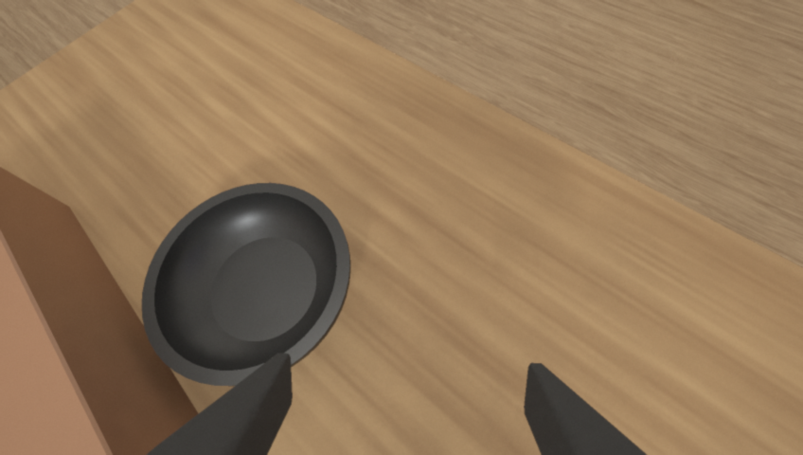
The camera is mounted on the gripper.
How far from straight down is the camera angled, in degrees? 26
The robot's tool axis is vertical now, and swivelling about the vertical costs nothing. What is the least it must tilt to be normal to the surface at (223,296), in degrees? 0
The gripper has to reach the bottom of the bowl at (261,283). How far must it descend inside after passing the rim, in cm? 2
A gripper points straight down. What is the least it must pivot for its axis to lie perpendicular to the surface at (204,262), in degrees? 38
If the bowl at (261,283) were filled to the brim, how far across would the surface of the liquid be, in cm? 7
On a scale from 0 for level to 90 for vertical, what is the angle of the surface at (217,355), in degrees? 46
